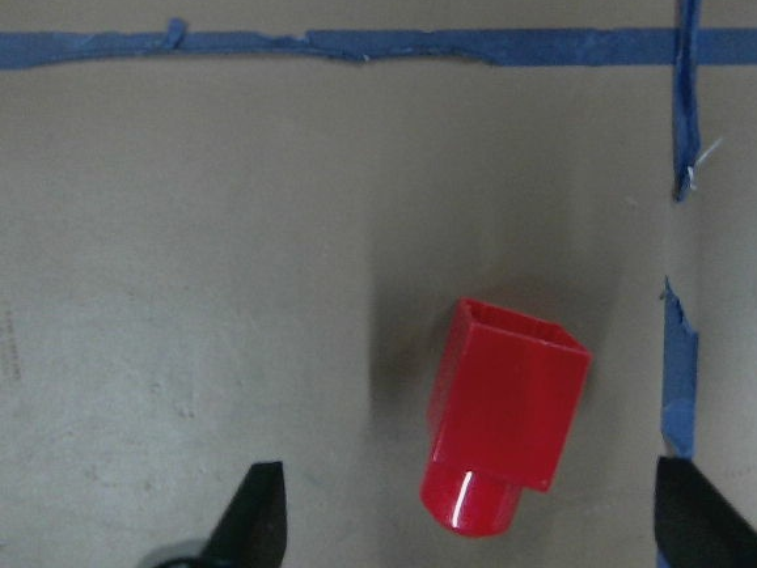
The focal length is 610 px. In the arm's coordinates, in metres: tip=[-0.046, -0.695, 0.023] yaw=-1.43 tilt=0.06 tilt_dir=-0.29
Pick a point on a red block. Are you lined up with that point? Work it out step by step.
Red block: pixel (511, 377)
Where the gripper would land: (466, 473)
Error right in the picture ~ 0.010 m
Error up in the picture ~ 0.029 m
Picture right, in the arm's axes = (cos(yaw), sin(yaw)) = (cos(-1.43), sin(-1.43)) = (0.140, -0.990)
Picture up, in the arm's axes = (-sin(yaw), cos(yaw)) = (0.990, 0.140)
Move = error right * picture right + error up * picture up = 0.010 * (0.140, -0.990) + 0.029 * (0.990, 0.140) = (0.030, -0.006) m
New position = tip + move = (-0.046, -0.695) + (0.030, -0.006) = (-0.016, -0.701) m
Length of the move = sqrt(0.030**2 + (-0.006)**2) = 0.031 m
Lined up (within 0.02 m)? 0.031 >= 0.02, so no
